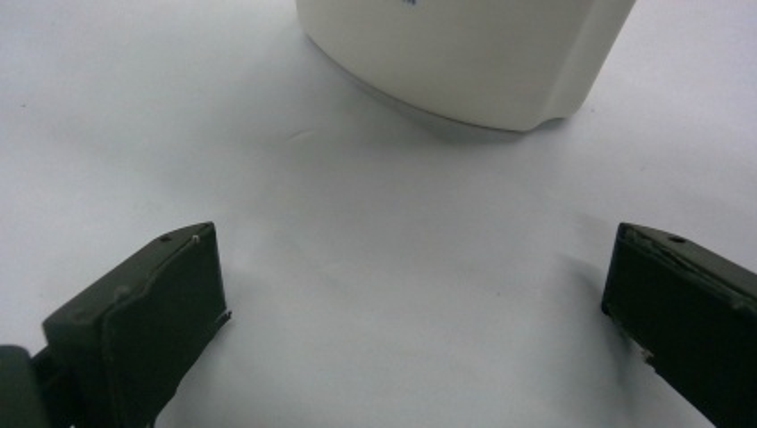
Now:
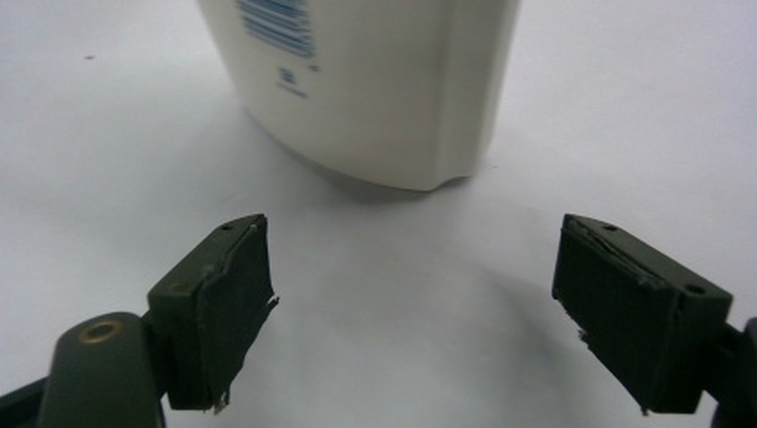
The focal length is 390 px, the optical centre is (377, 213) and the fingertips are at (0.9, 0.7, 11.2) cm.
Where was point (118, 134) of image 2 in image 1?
[162, 64]
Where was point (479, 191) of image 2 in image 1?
[578, 136]
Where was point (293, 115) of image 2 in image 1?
[386, 31]
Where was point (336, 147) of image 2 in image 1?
[427, 76]
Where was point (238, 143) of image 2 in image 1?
[300, 77]
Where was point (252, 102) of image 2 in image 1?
[326, 25]
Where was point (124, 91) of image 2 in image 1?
[166, 19]
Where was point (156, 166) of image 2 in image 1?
[207, 99]
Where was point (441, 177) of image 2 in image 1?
[544, 117]
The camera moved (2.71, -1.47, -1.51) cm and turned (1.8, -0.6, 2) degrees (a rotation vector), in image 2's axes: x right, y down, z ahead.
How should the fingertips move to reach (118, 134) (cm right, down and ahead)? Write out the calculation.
In image 1: (162, 64)
Lens distortion: small
Corrected for the turn = (162, 64) rotated by (-1.8, 0.6, -2) degrees = (165, 86)
Shift in y = 86 − 134 = -48 px
Pixels from centre = 86 − 213 = -127 px
Depth = (focal length × move down − pixels from centre × move ahead) ÷ shift = (390 × (-1.47) − (-127) × (-1.51)) ÷ (-48) = (-573.3 − 191.77) ÷ (-48) = -765.07 ÷ (-48) = 15.9 cm
Right of the camera ≈ -10.7 cm
Down from the camera ≈ -3.3 cm
From the fingertips = (right, down, depth) − fingertips = (-10.7, -3.3, 15.9) − (0.9, 0.7, 11.2) = (-11.6, -4.0, 4.7) cm
If I closed now, would that point be between the fingertips? no
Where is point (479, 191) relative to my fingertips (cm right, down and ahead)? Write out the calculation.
In image 1: (578, 136)
Lens distortion: small
Corrected for the turn = (578, 136) rotated by (-1.8, 0.6, -2) degrees = (579, 141)
Shift in x = 579 − 479 = 100 px
Pixels from centre = 579 − 377 = 202 px
Depth = (focal length × move right − pixels from centre × move ahead) ÷ shift = (390 × 2.71 − 202 × (-1.51)) ÷ 100 = (1056.9 − (-305.02)) ÷ 100 = 1361.92 ÷ 100 = 13.6 cm
Right of the camera = (x − centre x) × depth ÷ focal length = (479 − 377) × 13.6 ÷ 390 = 3.6 cm
Down from the camera = (y − centre y) × depth ÷ focal length = (191 − 213) × 13.6 ÷ 390 = -0.8 cm
From the fingertips = (right, down, depth) − fingertips = (3.6, -0.8, 13.6) − (0.9, 0.7, 11.2) = (2.7, -1.5, 2.4) cm
If I closed now, would that point be between the fingertips? no
